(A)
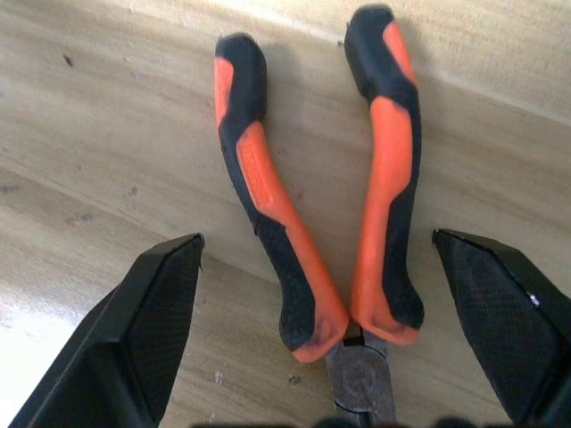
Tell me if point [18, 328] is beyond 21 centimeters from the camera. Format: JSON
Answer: {"answer": false}
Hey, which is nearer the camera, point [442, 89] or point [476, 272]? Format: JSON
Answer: {"answer": "point [476, 272]"}
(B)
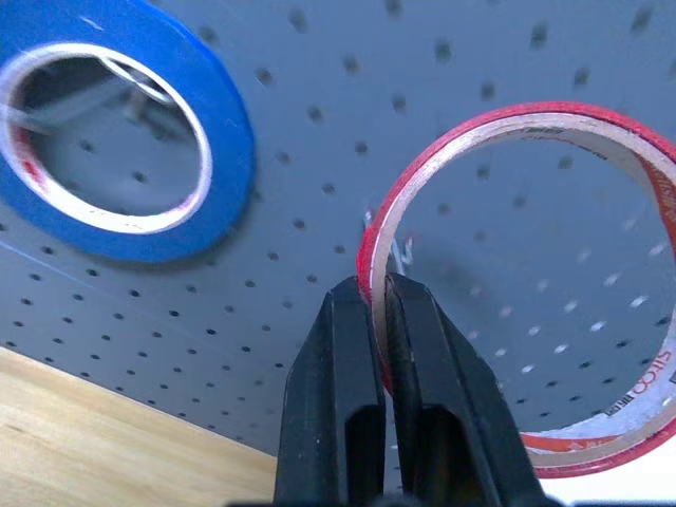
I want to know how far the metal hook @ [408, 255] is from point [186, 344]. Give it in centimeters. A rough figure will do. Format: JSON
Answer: {"answer_cm": 15}
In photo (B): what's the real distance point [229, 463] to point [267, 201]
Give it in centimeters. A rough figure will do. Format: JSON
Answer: {"answer_cm": 23}
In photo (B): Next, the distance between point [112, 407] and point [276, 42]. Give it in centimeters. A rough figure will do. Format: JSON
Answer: {"answer_cm": 27}
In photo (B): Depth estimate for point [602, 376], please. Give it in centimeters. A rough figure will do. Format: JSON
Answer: {"answer_cm": 25}
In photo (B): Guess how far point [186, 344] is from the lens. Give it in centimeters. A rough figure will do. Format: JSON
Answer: {"answer_cm": 26}
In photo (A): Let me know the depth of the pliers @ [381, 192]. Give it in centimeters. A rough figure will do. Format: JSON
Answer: {"answer_cm": 10}
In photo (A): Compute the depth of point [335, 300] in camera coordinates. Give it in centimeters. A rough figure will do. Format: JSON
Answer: {"answer_cm": 10}
